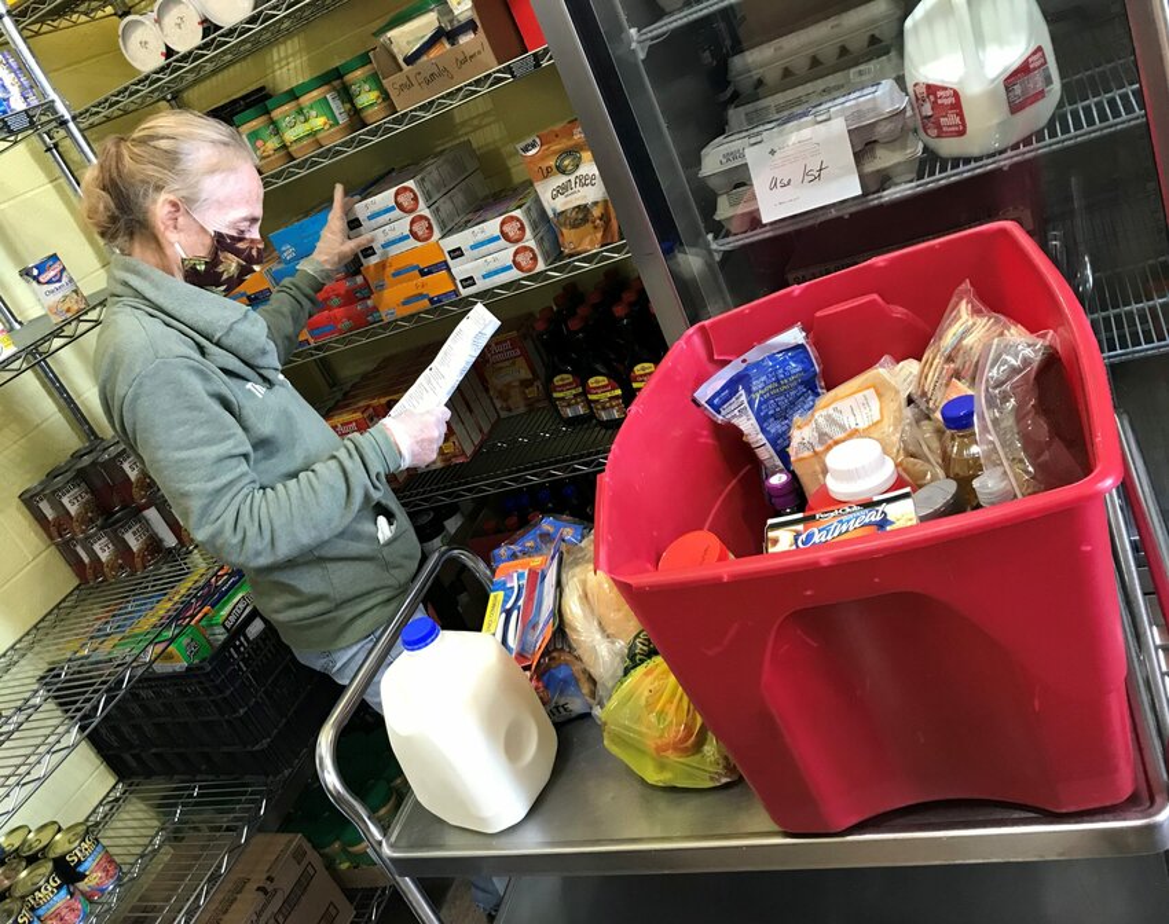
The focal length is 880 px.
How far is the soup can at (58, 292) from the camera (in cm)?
208.8
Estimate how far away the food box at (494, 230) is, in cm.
193.2
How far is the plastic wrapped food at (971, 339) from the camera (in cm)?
104.3
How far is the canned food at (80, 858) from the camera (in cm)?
187.3
